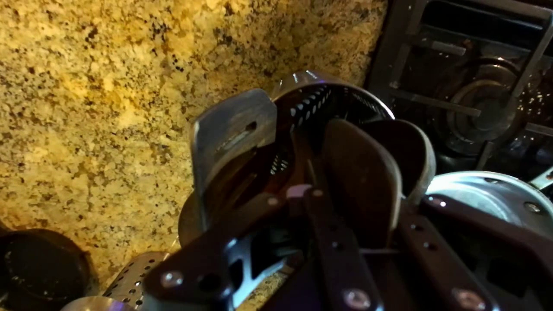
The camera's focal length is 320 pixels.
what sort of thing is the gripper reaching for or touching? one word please utensil
Relative to the camera, is point column 392, row 61 nearer than the spatula near column 363, row 181? Write 1 for yes and 0 for no. 0
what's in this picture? a dark gripper is over a metal holder full of kitchen utensils on a speckled granite counter, next to a black stovetop.
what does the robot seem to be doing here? it seems to be picking up or putting away a kitchen utensil at the holder.
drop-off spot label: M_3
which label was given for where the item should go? it's M_3
